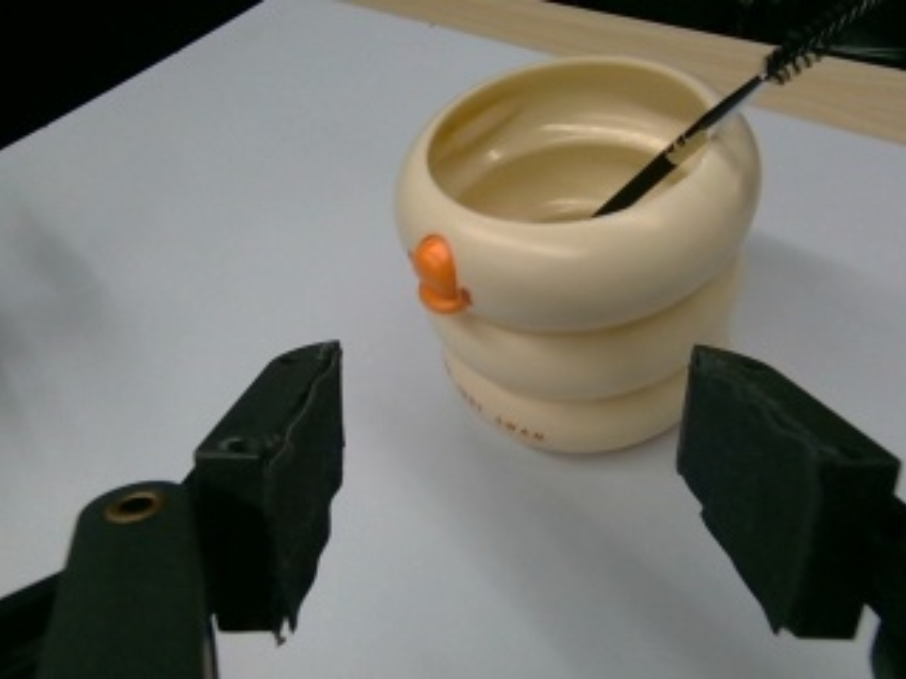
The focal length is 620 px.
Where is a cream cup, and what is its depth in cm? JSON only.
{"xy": [581, 267], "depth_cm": 15.1}
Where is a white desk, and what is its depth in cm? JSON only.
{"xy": [137, 241], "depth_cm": 36.2}
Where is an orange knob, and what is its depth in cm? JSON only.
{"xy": [440, 273], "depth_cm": 16.1}
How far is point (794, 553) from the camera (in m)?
0.07
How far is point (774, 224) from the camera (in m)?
0.27
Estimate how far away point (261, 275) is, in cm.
31.6
